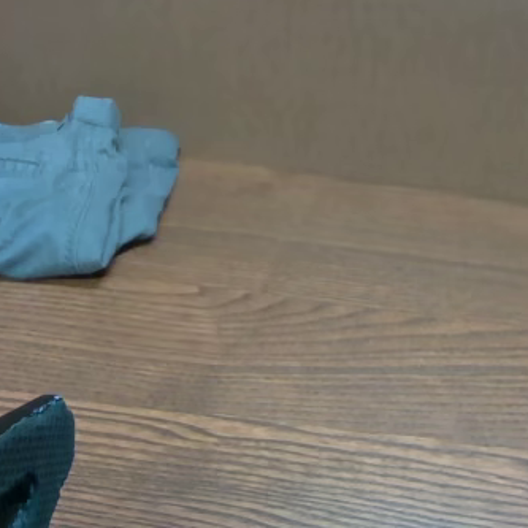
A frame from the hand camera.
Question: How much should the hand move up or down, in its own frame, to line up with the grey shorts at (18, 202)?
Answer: Down: 77mm.

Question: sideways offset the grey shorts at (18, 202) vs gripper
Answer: Left: 241mm.

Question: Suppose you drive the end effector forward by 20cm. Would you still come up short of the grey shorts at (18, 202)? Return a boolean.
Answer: True

